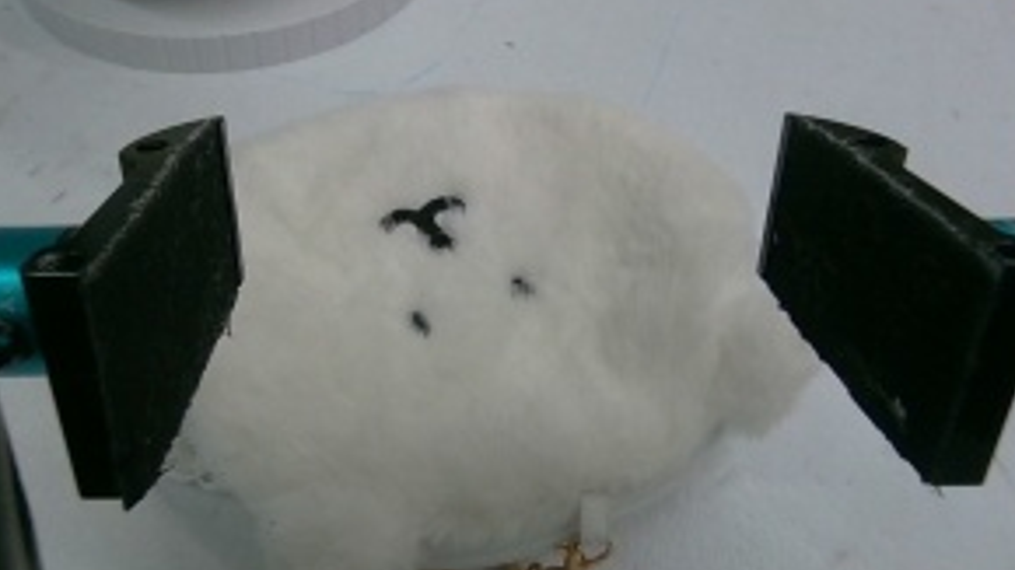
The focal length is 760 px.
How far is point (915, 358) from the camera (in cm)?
8.1
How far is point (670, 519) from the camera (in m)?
0.165
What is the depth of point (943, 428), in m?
0.078
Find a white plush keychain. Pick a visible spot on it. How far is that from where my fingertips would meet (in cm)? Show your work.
Where the fingertips would meet: pixel (500, 250), depth ≈ 11.2 cm
White plush keychain: pixel (488, 400), depth ≈ 17.3 cm
Forward = object depth − fingertip depth = 17.3 − 11.2 = 6.1 cm
Right of the fingertips ≈ 0.2 cm
Down from the fingertips ≈ 3.8 cm
Straight-line distance = √(forward² + right² + down²) = √(6.1² + 0.2² + 3.8²) = 7.2 cm
